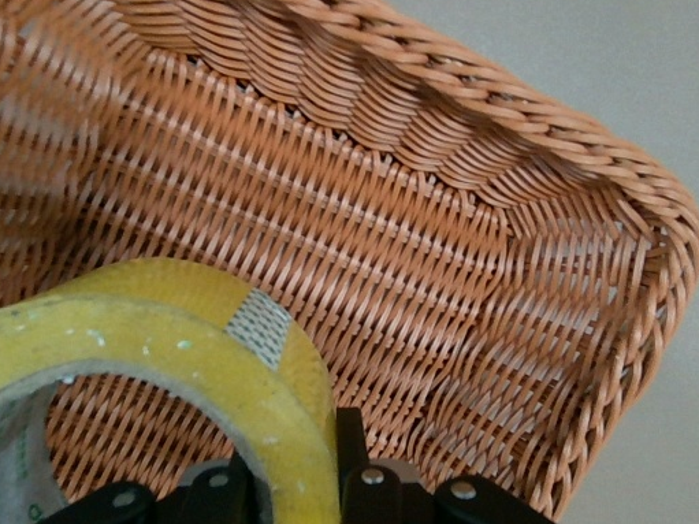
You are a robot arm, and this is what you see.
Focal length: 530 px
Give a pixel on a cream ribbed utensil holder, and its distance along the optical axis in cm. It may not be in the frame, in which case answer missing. missing
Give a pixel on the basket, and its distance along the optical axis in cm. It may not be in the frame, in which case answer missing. (353, 215), 21.8 cm
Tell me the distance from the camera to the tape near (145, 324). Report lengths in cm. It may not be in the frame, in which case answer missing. 10.7
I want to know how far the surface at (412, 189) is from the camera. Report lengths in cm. 21.9
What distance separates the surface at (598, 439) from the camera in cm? 18.6
